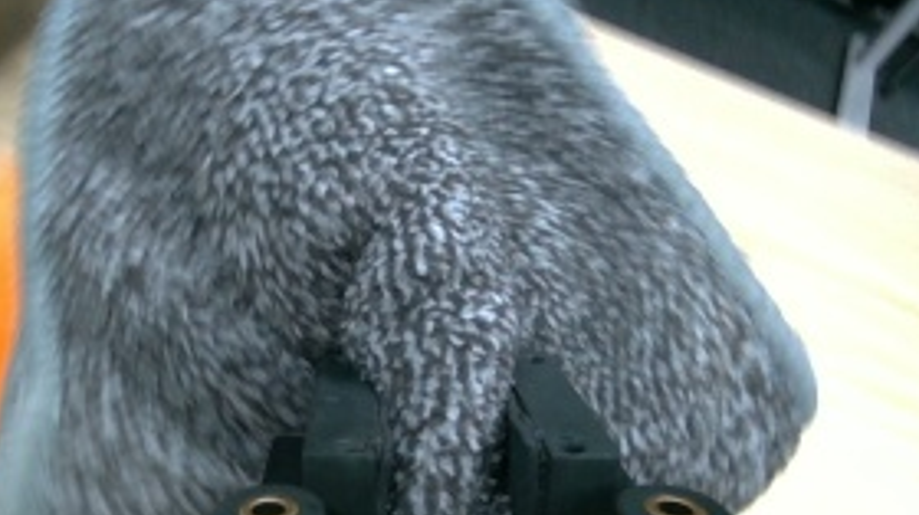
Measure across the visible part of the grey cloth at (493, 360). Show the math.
Real size ≈ 10.9 cm
Edge pixels: (24, 293), (810, 406)
Size in the image = √((810 - 24)² + (406 - 293)²) = 794 px
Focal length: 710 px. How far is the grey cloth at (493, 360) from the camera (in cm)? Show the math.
Depth = focal length · real size / size in the image = 710 · 10.9 / 794 = 9.7 cm
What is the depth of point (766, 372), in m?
0.098
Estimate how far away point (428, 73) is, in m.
0.095
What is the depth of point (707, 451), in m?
0.097
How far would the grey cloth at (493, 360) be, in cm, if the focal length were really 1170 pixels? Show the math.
Depth = focal length · real size / size in the image = 1170 · 10.9 / 794 = 16.1 cm
